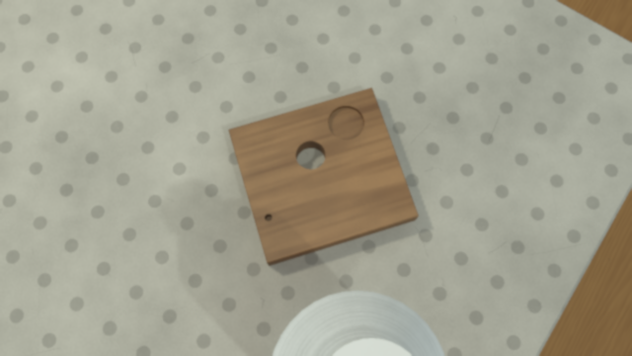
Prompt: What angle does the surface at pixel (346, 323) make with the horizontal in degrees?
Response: 62°.

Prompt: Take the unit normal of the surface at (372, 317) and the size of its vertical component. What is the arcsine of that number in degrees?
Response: 28°.

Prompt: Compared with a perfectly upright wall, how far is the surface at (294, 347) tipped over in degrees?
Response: 28°.

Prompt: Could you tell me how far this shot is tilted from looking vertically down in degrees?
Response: 15°.

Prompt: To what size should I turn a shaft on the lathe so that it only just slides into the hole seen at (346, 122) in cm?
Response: 2 centimeters.

